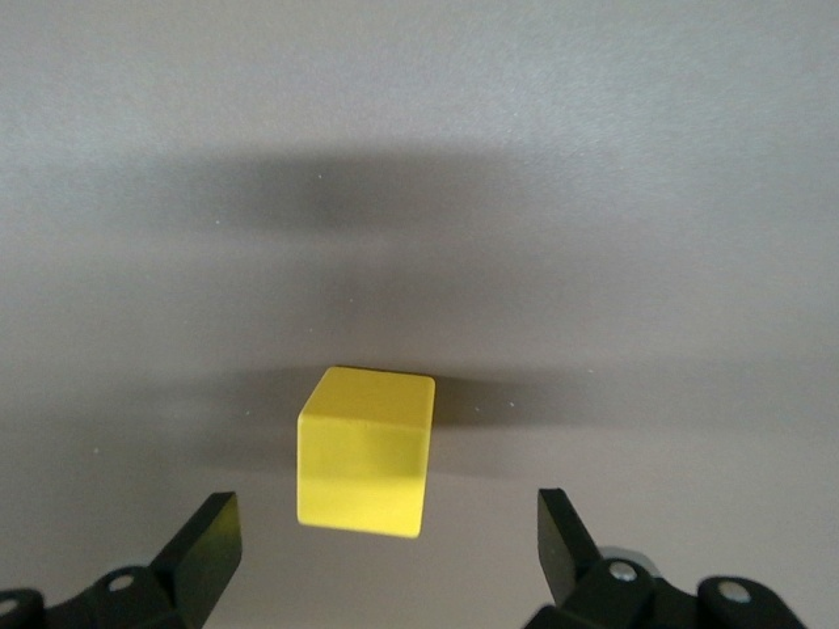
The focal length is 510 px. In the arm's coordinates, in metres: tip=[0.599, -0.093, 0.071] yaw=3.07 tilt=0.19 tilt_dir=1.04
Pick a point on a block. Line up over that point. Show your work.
Block: pixel (365, 451)
Where the gripper would land: (400, 448)
Error right in the picture ≈ -0.014 m
Error up in the picture ≈ -0.002 m
Picture right, in the arm's axes = (cos(yaw), sin(yaw)) = (cos(3.07), sin(3.07)) = (-0.997, 0.072)
Picture up, in the arm's axes = (-sin(yaw), cos(yaw)) = (-0.072, -0.997)
Move = error right × picture right + error up × picture up = -0.014 × (-0.997, 0.072) + (-0.002) × (-0.072, -0.997) = (0.014, 0.001) m
New position = tip + move = (0.599, -0.093) + (0.014, 0.001) = (0.613, -0.092) m
Distance to move = √(0.014² + 0.001²) = 0.014 m
Lined up before moving (within 0.02 m)? 0.014 < 0.02, so yes
